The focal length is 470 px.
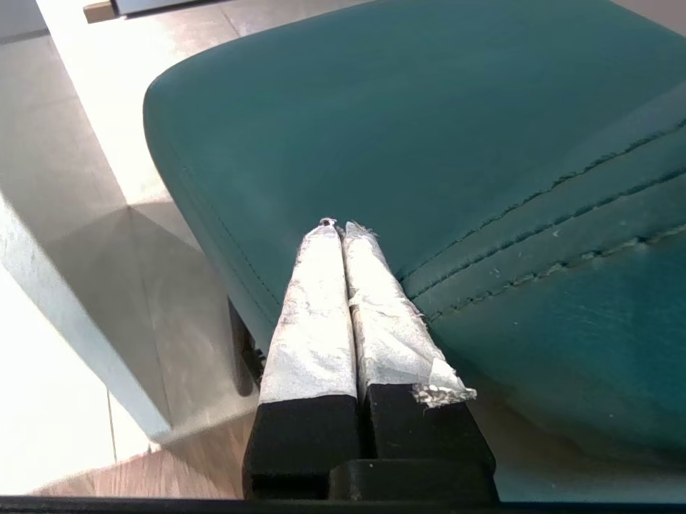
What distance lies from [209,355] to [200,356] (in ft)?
0.052

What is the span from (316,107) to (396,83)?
6.3 cm

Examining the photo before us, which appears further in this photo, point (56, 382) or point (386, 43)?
point (56, 382)

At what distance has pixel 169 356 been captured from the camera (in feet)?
2.712

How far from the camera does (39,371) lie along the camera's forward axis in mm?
769

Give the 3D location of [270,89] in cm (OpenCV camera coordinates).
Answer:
(-5.2, -12.0, 32.8)

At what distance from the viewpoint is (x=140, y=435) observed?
728 mm

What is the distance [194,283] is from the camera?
3.062ft

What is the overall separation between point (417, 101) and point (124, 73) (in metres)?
1.459

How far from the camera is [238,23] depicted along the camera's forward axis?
5.751 feet

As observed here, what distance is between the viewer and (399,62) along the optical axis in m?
0.351

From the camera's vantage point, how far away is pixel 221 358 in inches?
32.94

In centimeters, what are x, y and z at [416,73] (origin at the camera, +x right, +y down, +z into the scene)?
(5.3, -13.3, 34.3)

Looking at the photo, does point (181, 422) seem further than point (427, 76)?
Yes

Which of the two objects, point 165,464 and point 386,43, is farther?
point 165,464

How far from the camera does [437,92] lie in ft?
1.089

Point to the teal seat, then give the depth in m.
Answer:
[386, 107], 0.318 m

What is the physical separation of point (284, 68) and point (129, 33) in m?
1.633
